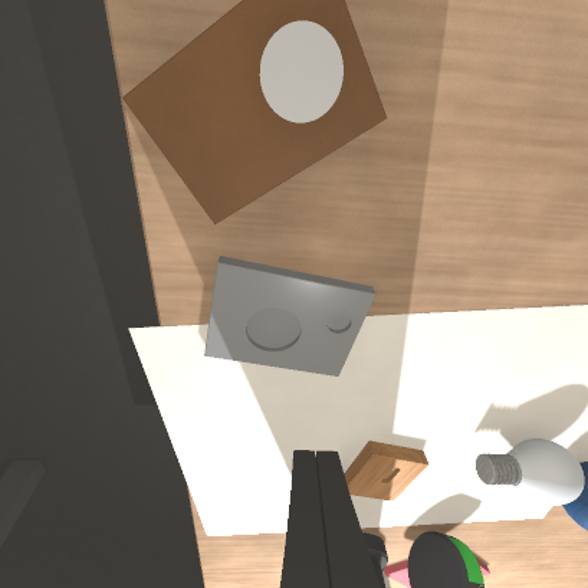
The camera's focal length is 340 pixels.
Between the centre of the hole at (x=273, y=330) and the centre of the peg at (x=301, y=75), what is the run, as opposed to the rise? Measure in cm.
14 cm

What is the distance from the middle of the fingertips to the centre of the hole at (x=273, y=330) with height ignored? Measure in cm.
4 cm

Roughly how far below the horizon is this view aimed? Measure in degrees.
59 degrees

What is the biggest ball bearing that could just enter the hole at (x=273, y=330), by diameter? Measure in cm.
4 cm

